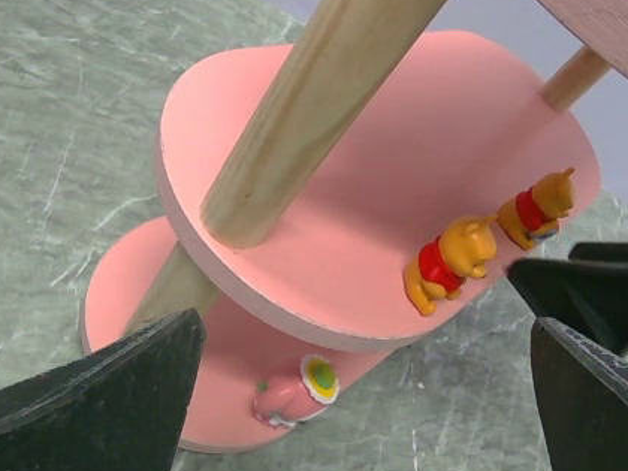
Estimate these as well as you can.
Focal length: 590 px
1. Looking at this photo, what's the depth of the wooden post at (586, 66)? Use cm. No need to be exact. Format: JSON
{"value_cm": 48}
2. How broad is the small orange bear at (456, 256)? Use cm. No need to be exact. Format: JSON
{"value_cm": 2}
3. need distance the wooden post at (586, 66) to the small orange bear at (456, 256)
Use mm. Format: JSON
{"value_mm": 303}
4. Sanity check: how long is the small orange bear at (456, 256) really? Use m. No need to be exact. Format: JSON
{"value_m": 0.05}
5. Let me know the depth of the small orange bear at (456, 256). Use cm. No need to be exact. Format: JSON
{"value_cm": 26}
